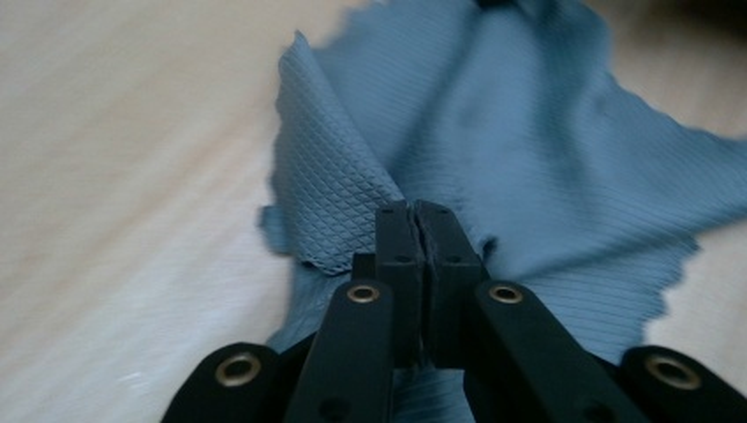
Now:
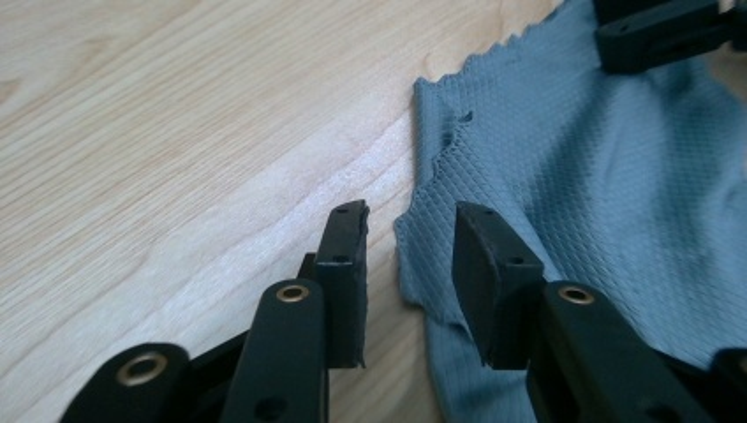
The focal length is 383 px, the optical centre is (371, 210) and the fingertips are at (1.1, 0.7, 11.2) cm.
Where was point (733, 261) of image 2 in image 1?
[607, 161]
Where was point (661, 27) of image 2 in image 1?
out of view
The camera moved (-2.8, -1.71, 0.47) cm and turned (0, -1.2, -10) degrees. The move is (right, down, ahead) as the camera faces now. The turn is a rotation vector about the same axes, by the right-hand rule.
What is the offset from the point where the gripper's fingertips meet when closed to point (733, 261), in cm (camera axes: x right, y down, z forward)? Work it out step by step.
Match in image 1: (607, 161)
Lens distortion: small
Corrected for the turn = (607, 161) rotated by (0, 1.2, 10) degrees = (623, 203)
Disparity in x = 623 - 733 = -110 px
Pixels from centre = 623 - 371 = 252 px
Depth = (focal length * move right - pixels from centre * move ahead) / disparity = (383 * (-2.8) - 252 * 0.47) / (-110) = (-1072.4 - 118.44) / (-110) = -1190.84 / (-110) = 10.8 cm
Right of the camera = (x - centre x) * depth / focal length = (733 - 371) * 10.8 / 383 = 10.2 cm
Down from the camera = (y - centre y) * depth / focal length = (261 - 210) * 10.8 / 383 = 1.4 cm
From the fingertips = (right, down, depth) - fingertips = (10.2, 1.4, 10.8) - (1.1, 0.7, 11.2) = (9.1, 0.7, -0.4) cm
If I closed now, would that point be between the fingertips? no
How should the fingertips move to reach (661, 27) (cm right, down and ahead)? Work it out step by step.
Match in image 1: out of view, so can't triangulate
Depth by eye ≈ 14.5 cm
Right of the camera = (x - centre x) * depth / focal length = (661 - 371) * 14.5 / 383 = 11.0 cm
Down from the camera = (y - centre y) * depth / focal length = (27 - 210) * 14.5 / 383 = -6.9 cm
From the fingertips = (right, down, depth) - fingertips = (11.0, -6.9, 14.5) - (1.1, 0.7, 11.2) = (9.9, -7.6, 3.3) cm
If I closed now, would that point be between the fingertips? no
